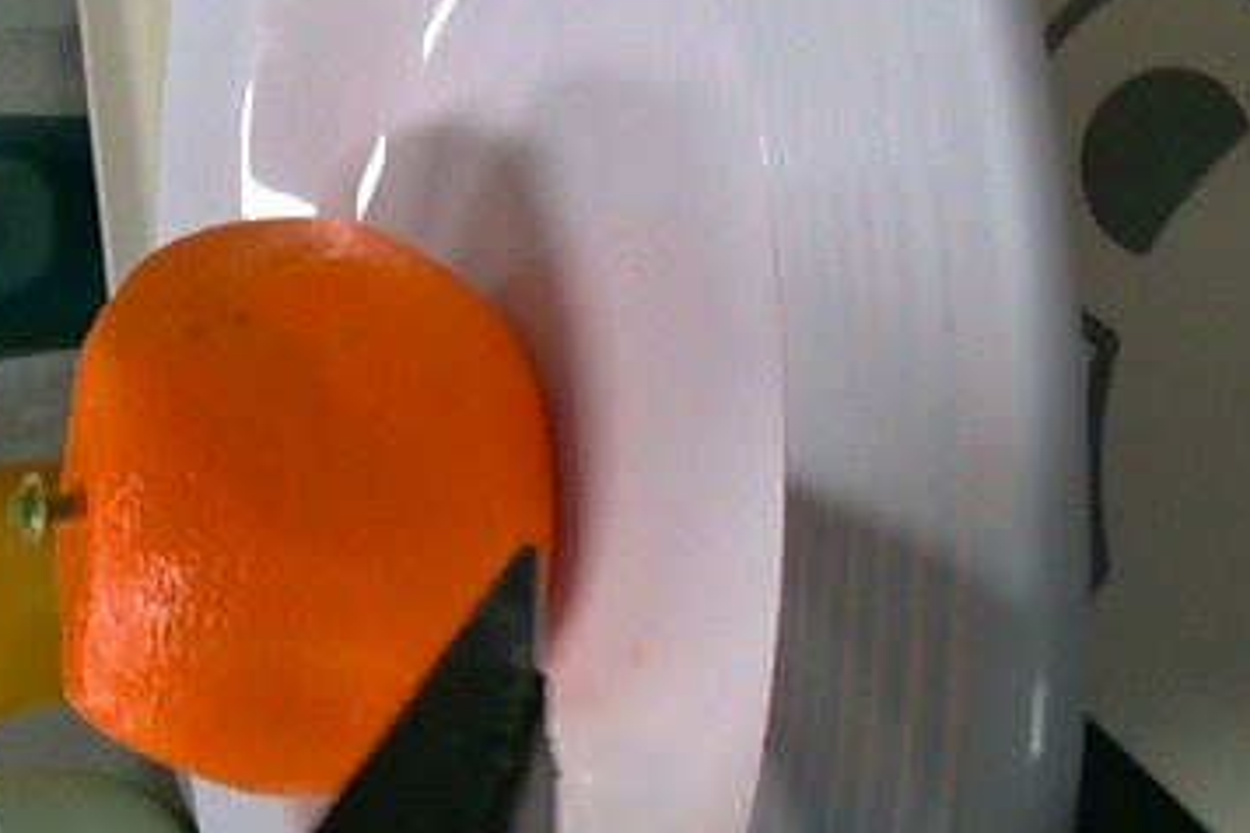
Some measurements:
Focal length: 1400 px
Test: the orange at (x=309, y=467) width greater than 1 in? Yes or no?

yes

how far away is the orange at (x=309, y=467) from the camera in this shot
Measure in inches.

approximately 6.3 in

